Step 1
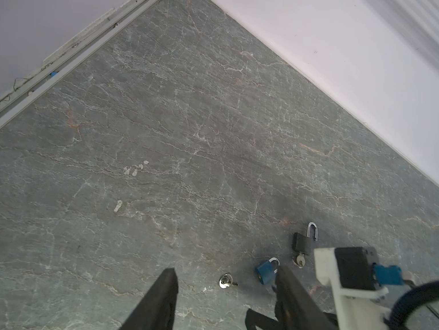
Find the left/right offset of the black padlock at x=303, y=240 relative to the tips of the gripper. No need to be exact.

Right 0.14 meters

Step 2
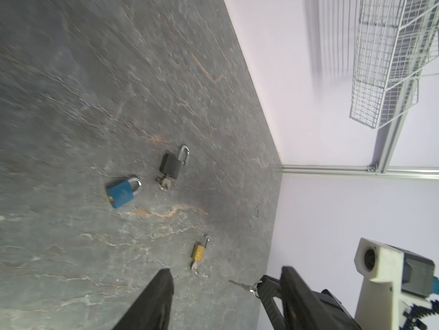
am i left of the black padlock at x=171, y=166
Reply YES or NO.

NO

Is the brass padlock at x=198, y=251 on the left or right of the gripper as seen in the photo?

Left

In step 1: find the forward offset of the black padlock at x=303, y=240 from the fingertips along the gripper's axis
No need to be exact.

0.19 meters

